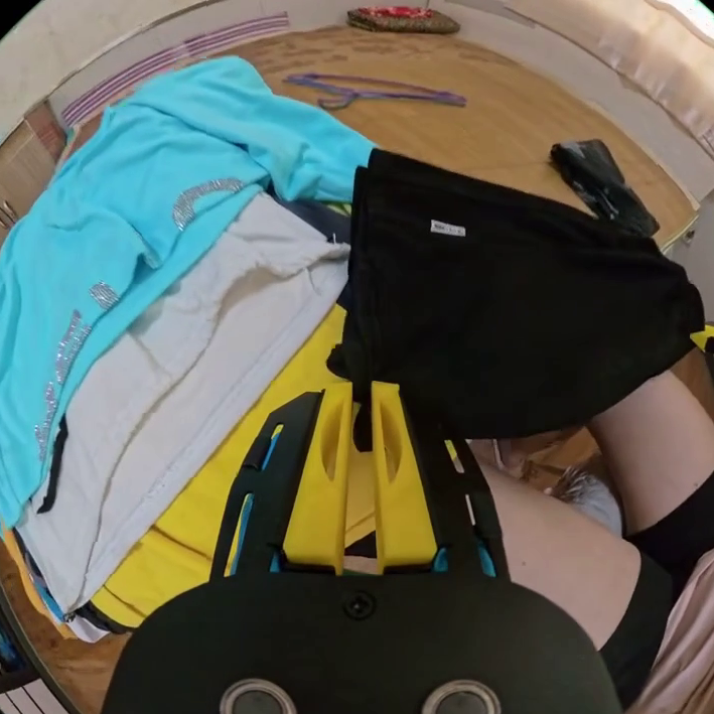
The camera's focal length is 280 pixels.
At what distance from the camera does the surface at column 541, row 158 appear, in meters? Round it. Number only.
0.47

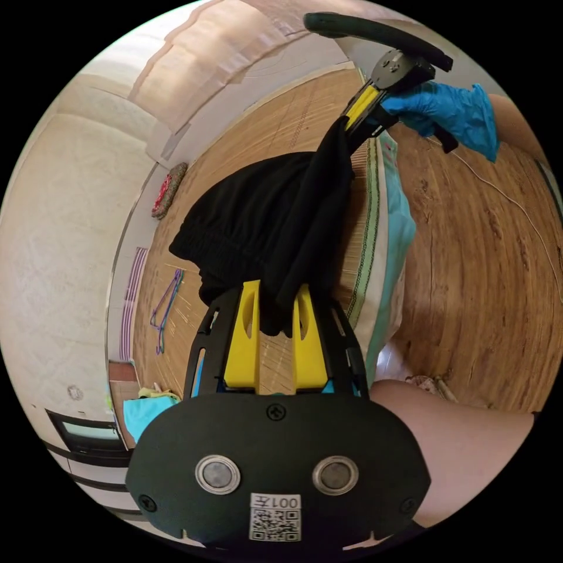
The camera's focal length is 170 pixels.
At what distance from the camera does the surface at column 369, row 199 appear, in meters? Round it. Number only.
0.20

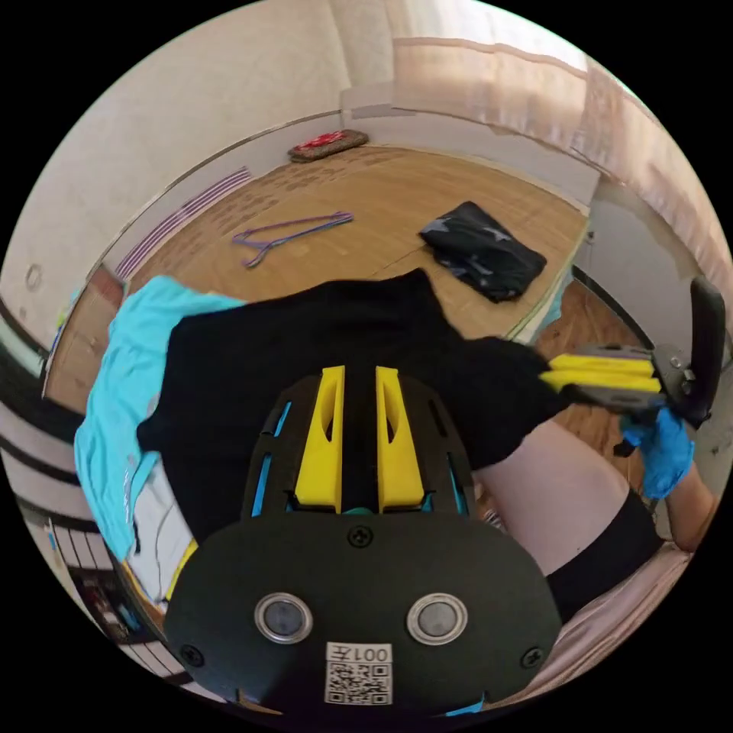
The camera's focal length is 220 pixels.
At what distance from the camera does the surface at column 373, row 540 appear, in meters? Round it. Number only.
0.05

